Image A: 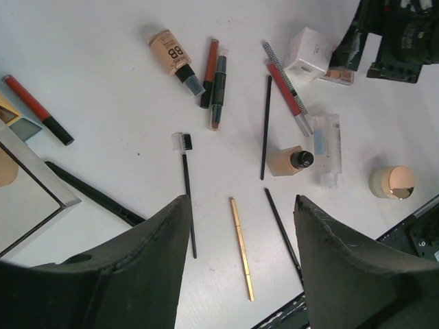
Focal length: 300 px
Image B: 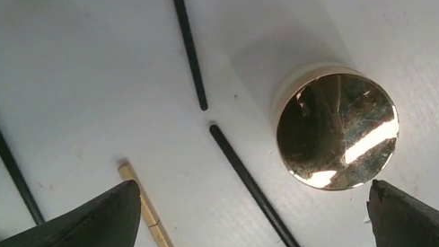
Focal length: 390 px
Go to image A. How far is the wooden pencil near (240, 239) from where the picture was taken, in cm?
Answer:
About 44 cm from the camera.
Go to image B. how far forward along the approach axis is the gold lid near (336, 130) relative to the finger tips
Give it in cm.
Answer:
3 cm in the pointing direction.
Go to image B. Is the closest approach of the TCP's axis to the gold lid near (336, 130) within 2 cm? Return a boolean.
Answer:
false
